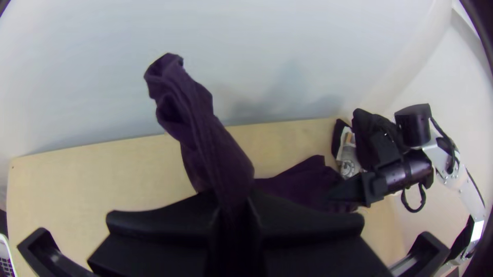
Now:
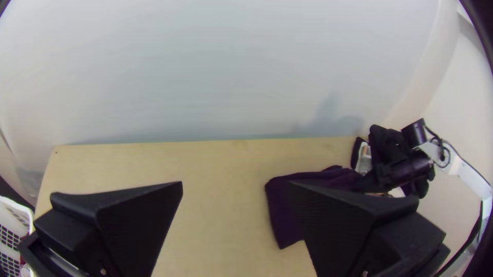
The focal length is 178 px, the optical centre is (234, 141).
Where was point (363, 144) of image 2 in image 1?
[346, 129]
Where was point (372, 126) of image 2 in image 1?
[356, 110]
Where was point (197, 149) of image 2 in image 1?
[152, 146]
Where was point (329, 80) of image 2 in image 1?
[311, 57]
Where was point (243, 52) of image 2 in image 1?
[201, 21]
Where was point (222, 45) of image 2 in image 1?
[172, 14]
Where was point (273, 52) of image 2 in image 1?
[243, 21]
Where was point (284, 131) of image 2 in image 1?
[255, 114]
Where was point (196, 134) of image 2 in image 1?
[150, 126]
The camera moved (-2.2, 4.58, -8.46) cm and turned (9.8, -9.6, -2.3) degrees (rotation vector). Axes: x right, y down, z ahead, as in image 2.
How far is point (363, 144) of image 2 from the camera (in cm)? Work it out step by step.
Match in image 1: (346, 129)
Lens distortion: too large to triangulate
Depth by eye ~ 48.7 cm
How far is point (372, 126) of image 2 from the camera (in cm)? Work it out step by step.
Match in image 1: (356, 110)
Lens distortion: too large to triangulate
Depth by eye ~ 47.9 cm
